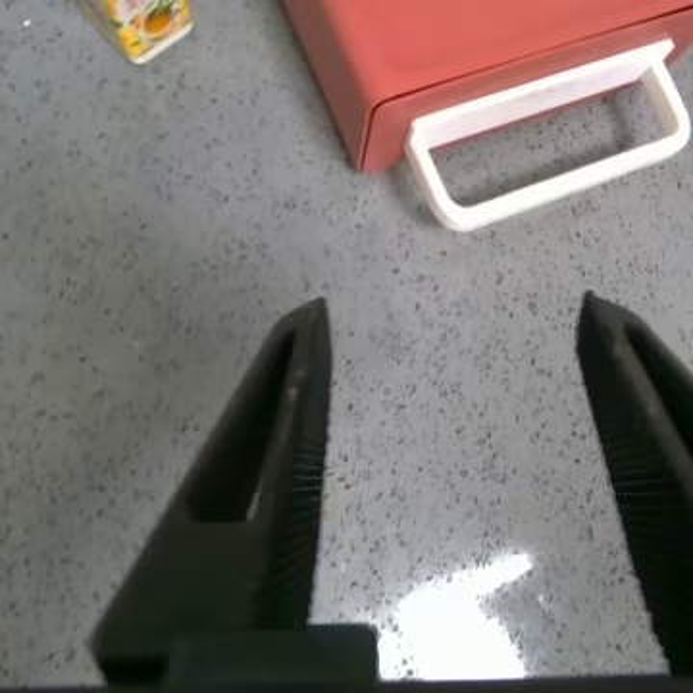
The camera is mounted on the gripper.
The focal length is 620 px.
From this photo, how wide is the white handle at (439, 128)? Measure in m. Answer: 0.056
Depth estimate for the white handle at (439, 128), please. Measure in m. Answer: 0.297
